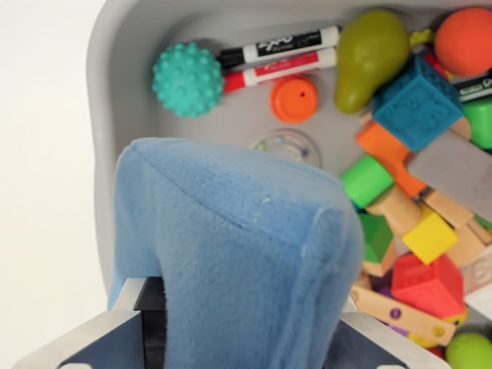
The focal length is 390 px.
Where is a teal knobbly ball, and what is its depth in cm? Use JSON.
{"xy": [188, 80], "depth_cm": 35.0}
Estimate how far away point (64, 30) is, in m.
0.40
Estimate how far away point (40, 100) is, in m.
0.42
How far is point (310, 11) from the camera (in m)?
0.38
